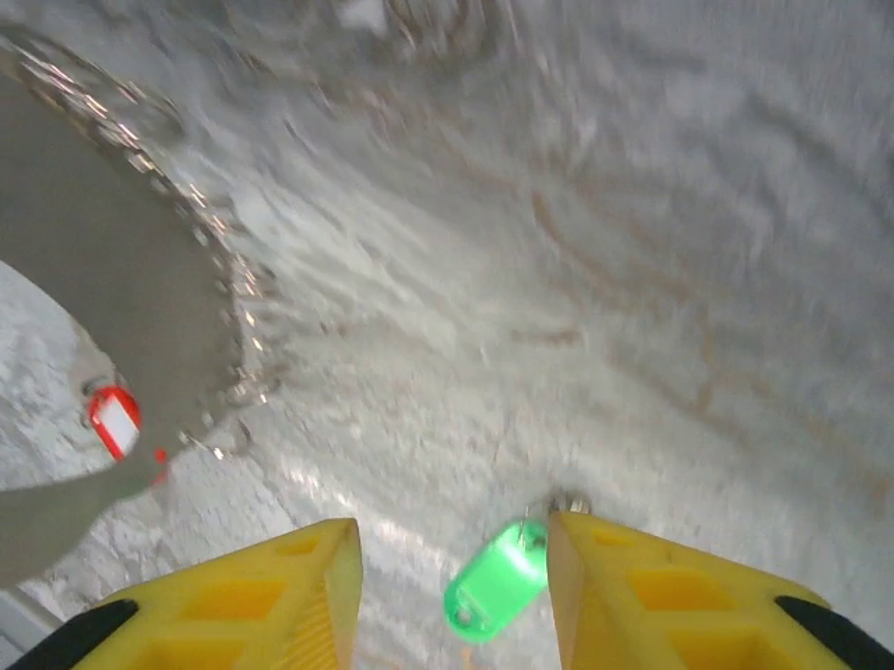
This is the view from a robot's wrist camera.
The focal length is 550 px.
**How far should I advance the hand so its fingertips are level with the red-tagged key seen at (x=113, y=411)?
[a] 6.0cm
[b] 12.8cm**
b

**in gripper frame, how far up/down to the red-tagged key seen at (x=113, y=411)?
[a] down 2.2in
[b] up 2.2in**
a

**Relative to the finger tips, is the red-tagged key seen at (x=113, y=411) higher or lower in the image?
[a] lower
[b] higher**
b

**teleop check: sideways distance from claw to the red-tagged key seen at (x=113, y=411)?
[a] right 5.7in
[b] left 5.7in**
b

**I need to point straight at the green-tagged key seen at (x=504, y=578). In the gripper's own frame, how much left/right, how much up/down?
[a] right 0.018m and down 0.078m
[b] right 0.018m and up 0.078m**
a

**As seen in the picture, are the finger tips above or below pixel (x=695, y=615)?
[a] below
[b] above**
b

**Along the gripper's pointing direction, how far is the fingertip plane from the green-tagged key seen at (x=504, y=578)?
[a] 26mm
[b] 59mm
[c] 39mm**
b

